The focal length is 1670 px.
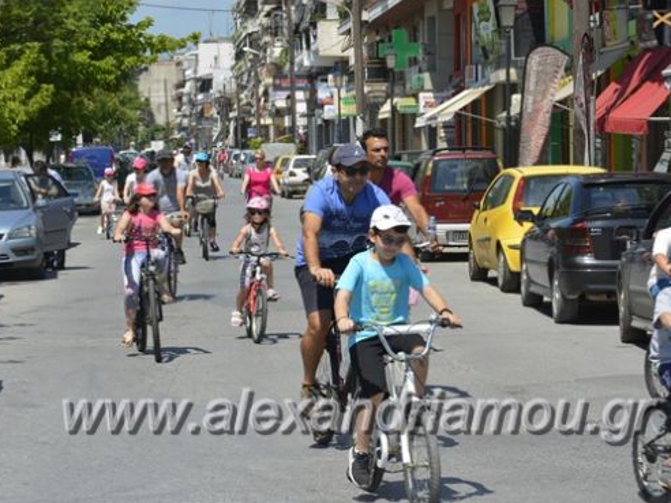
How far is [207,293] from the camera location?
69.2 ft

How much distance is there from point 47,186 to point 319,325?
20943 millimetres

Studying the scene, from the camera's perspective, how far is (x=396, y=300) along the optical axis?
26.6ft

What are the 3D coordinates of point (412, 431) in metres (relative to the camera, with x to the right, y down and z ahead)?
(0.35, 0.83, 7.66)

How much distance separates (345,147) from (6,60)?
126 ft

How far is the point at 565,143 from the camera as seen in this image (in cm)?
3908

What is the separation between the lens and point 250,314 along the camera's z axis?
51.0 ft

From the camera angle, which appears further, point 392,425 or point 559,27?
point 559,27

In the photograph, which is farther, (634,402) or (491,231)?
(491,231)

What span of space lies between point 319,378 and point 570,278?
6.98m

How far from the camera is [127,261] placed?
578 inches

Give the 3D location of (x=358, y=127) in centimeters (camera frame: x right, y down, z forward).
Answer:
(75, -413, 5554)

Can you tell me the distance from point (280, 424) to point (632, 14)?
22.5 metres

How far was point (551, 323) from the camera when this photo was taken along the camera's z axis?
1708 centimetres

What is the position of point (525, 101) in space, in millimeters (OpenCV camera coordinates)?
(3294, -2597, 28842)

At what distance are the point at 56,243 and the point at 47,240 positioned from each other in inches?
18.1

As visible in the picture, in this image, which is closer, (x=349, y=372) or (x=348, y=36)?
(x=349, y=372)

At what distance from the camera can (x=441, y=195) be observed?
26.4 m

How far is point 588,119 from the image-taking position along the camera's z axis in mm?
25683

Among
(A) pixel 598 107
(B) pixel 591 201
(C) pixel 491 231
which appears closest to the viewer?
(B) pixel 591 201

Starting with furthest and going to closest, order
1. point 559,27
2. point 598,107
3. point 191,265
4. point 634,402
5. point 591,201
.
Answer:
point 559,27 → point 598,107 → point 191,265 → point 591,201 → point 634,402

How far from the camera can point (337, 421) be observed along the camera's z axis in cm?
980

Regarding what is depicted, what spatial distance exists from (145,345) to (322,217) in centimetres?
531
